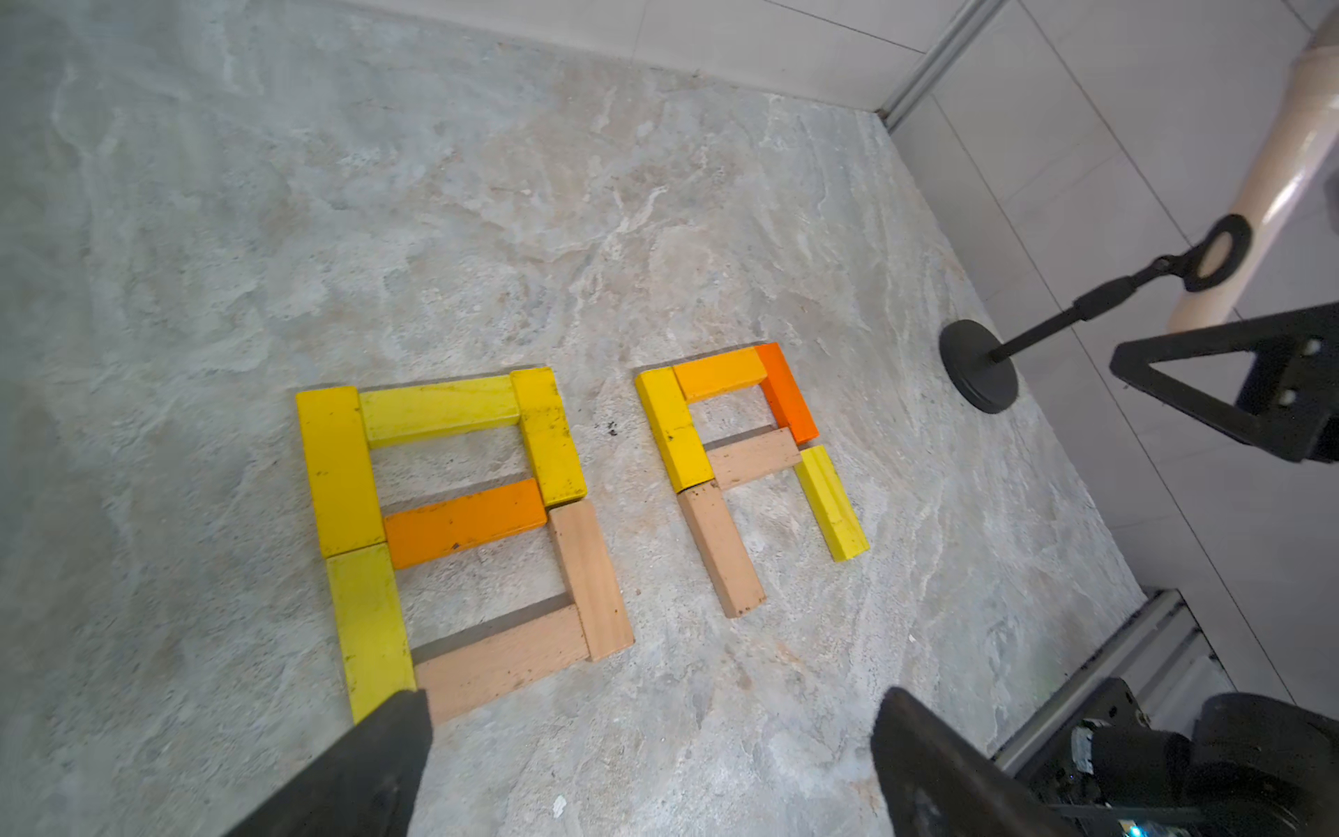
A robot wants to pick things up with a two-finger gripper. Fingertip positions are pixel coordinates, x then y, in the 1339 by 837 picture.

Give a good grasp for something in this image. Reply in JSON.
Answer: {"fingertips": [[739, 418], [769, 502]]}

